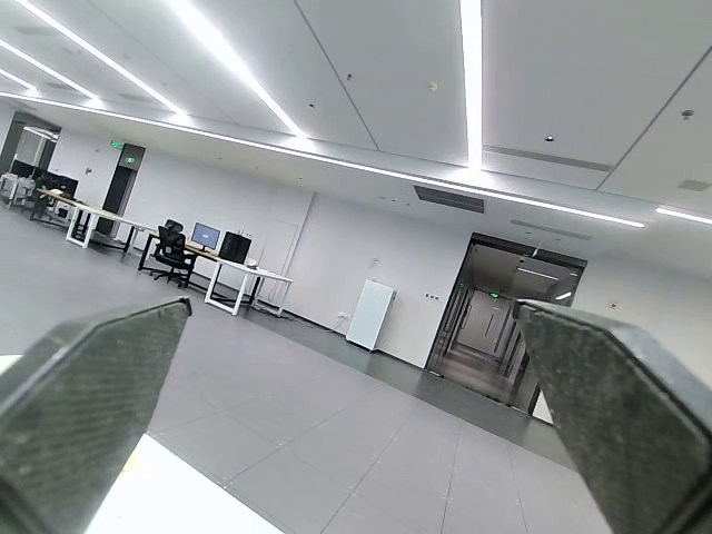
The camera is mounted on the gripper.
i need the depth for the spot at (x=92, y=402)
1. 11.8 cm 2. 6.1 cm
2
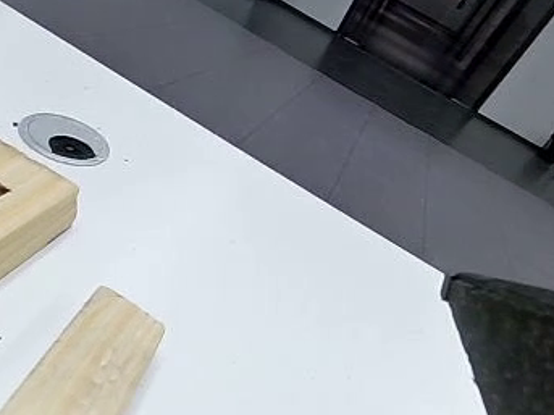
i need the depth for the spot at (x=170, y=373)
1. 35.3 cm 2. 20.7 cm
2
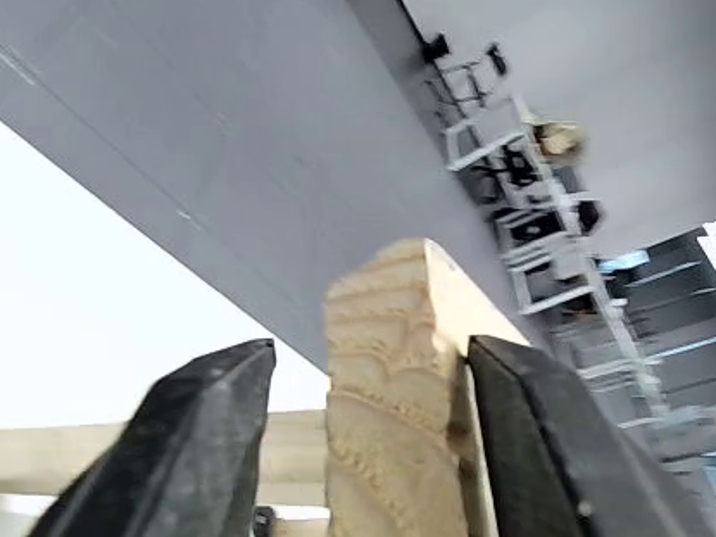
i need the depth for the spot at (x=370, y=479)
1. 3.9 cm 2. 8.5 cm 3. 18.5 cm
2
